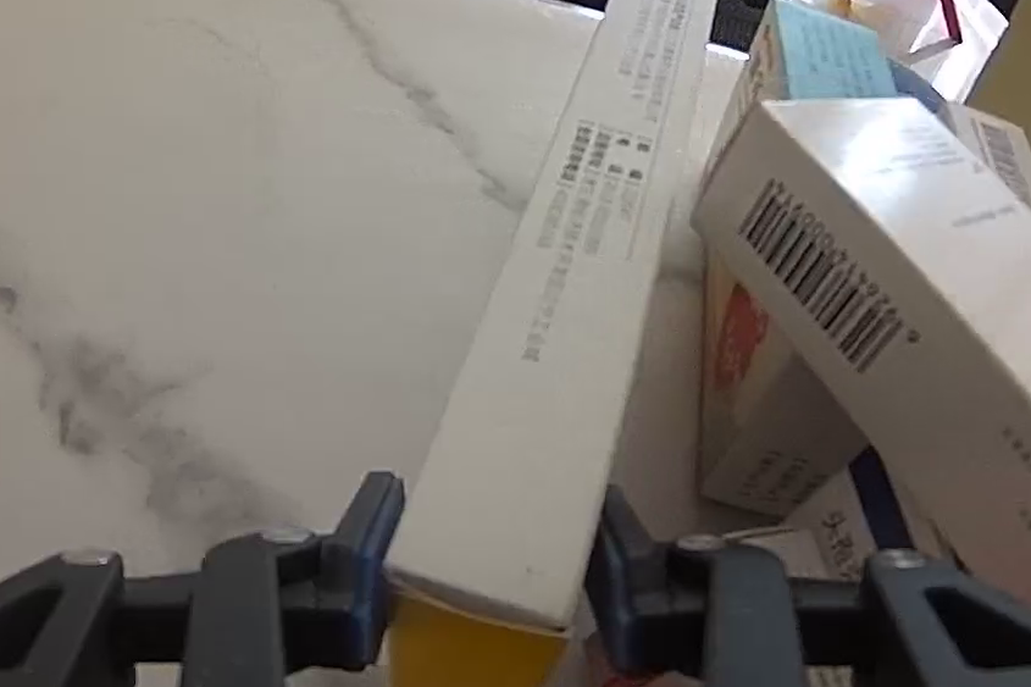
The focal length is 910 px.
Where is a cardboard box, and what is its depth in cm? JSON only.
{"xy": [491, 548], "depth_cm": 11.1}
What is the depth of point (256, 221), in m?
0.266
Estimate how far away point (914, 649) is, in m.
0.072
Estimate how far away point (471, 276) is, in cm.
26.7
